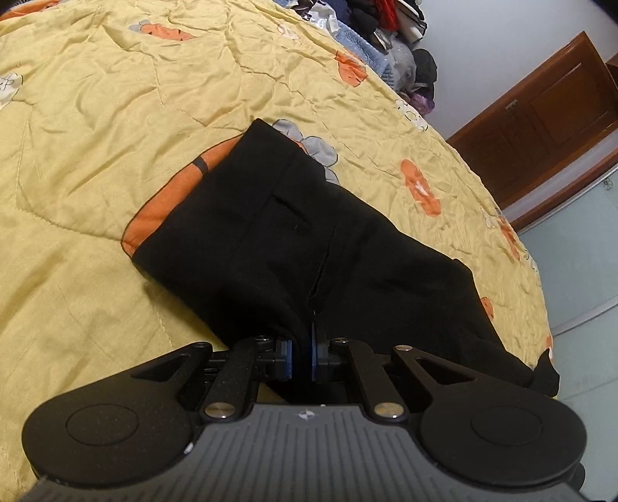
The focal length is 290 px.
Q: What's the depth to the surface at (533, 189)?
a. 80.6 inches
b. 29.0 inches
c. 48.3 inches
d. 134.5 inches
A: a
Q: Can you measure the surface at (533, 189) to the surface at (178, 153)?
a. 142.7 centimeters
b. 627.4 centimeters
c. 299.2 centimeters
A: c
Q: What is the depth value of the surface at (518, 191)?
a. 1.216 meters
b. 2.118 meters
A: b
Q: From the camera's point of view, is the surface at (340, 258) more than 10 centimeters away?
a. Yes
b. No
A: a
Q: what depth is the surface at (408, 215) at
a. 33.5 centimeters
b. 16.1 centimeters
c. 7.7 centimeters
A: a
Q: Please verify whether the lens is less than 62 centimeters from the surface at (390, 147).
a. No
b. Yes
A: b
